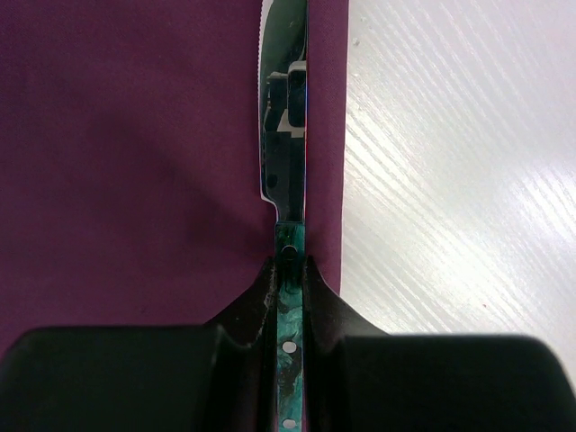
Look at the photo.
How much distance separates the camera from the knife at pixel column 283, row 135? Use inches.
It's roughly 5.3in from the lens.
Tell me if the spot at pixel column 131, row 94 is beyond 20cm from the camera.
No.
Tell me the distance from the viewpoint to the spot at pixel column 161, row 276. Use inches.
I'd estimate 5.9in.
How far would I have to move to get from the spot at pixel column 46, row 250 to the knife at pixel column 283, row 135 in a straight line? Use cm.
~10.3cm
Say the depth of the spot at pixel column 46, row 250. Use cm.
The depth is 13.7cm.
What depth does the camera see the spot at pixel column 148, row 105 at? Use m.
About 0.128m from the camera.
